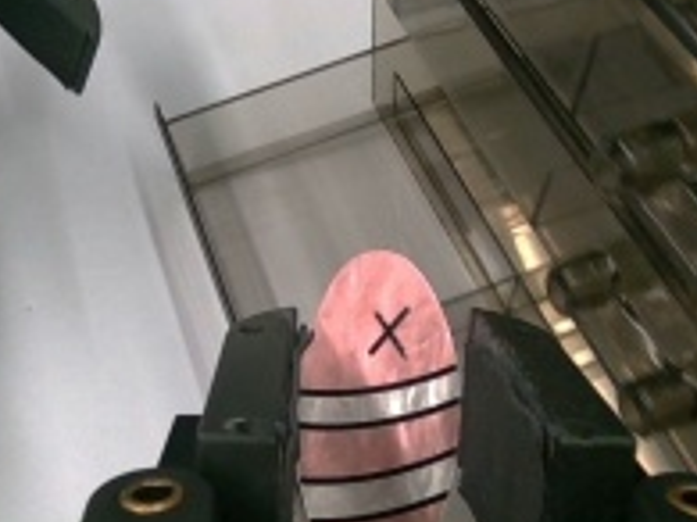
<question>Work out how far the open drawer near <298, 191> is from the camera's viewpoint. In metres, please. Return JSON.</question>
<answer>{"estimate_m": 0.224}</answer>
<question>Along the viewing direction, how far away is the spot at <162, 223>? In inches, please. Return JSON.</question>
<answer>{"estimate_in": 8.7}</answer>
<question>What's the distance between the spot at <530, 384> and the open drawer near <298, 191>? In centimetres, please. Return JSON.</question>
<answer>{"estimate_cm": 15.2}</answer>
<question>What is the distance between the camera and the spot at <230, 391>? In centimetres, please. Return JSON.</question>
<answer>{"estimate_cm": 7.6}</answer>
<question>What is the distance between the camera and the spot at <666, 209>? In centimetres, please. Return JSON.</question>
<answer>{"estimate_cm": 11.6}</answer>
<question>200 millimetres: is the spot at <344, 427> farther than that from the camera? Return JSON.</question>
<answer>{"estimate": false}</answer>
